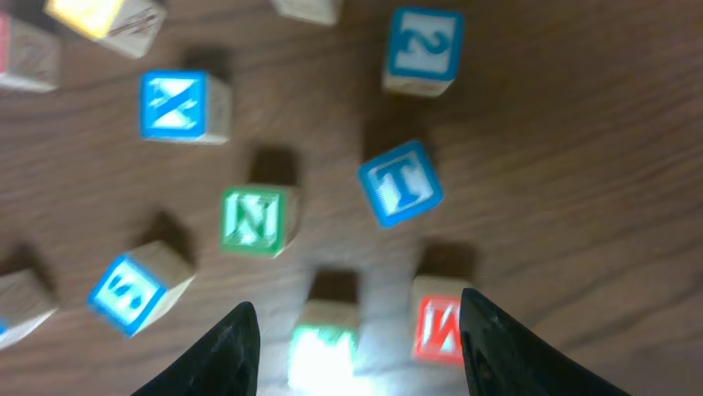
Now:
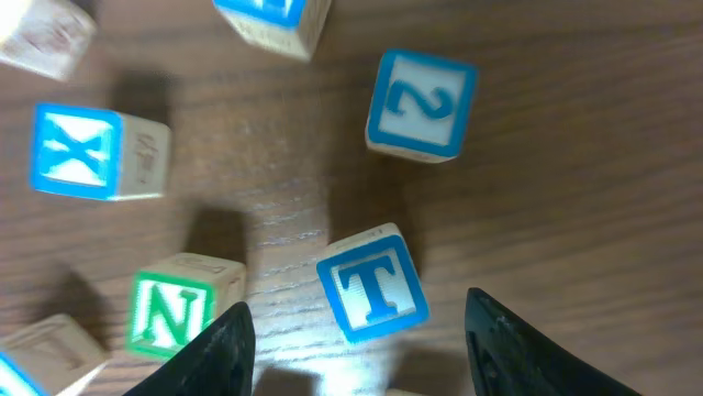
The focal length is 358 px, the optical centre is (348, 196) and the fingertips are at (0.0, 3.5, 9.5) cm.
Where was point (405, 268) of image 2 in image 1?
[424, 164]
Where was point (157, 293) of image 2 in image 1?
[241, 202]
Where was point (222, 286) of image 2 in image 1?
[288, 196]
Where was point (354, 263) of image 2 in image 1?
[387, 164]
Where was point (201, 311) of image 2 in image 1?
[275, 213]
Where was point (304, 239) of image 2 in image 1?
[342, 165]
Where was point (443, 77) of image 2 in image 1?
[439, 22]
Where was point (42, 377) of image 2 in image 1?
[160, 277]
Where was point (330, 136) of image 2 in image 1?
[354, 84]
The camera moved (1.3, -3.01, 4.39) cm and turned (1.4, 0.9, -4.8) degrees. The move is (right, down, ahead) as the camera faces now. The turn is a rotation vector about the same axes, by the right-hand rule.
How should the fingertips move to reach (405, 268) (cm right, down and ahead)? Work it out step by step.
Match in image 1: (424, 164)
Lens distortion: small
With the camera's turn undone = (424, 164) rotated by (-1.4, -0.9, 4.8) degrees = (420, 179)
Parallax in y = 179 − 268 = -89 px
Pixels from centre = 179 − 196 = -17 px
Depth = (focal length × move down − pixels from centre × move ahead) ÷ parallax = (358 × (-3.01) − (-17) × 4.39) ÷ (-89) = (-1077.58 − (-74.63)) ÷ (-89) = -1002.95 ÷ (-89) = 11.3 cm
Right of the camera = (x − centre x) × depth ÷ focal length = (405 − 348) × 11.3 ÷ 358 = 1.8 cm
Down from the camera = (y − centre y) × depth ÷ focal length = (268 − 196) × 11.3 ÷ 358 = 2.3 cm
From the fingertips = (right, down, depth) − fingertips = (1.8, 2.3, 11.3) − (0.0, 3.5, 9.5) = (1.8, -1.2, 1.8) cm
Between the fingers? no
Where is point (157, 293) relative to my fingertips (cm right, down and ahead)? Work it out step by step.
Match in image 1: (241, 202)
Lens distortion: small
With the camera's turn undone = (241, 202) rotated by (-1.4, -0.9, 4.8) degrees = (234, 202)
Parallax in y = 202 − 293 = -91 px
Pixels from centre = 202 − 196 = 6 px
Depth = (focal length × move down − pixels from centre × move ahead) ÷ parallax = (358 × (-3.01) − 6 × 4.39) ÷ (-91) = (-1077.58 − 26.34) ÷ (-91) = -1103.92 ÷ (-91) = 12.1 cm
Right of the camera = (x − centre x) × depth ÷ focal length = (157 − 348) × 12.1 ÷ 358 = -6.5 cm
Down from the camera = (y − centre y) × depth ÷ focal length = (293 − 196) × 12.1 ÷ 358 = 3.3 cm
From the fingertips = (right, down, depth) − fingertips = (-6.5, 3.3, 12.1) − (0.0, 3.5, 9.5) = (-6.5, -0.2, 2.6) cm
Between the fingers? no
